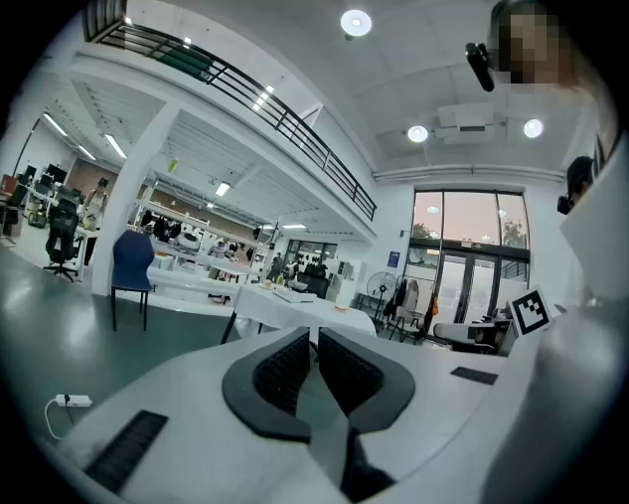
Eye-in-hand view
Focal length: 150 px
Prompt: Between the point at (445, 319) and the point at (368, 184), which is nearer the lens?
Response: The point at (445, 319) sits closer.

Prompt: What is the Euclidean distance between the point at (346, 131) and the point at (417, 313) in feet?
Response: About 18.2 ft.

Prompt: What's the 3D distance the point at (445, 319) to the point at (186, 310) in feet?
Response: It comes to 18.0 ft.

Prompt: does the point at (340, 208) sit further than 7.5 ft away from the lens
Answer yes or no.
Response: Yes

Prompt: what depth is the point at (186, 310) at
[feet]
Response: I'd estimate 5.6 ft.

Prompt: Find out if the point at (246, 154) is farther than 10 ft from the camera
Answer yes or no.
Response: No

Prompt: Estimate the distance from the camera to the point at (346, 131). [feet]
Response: 12.0 ft.

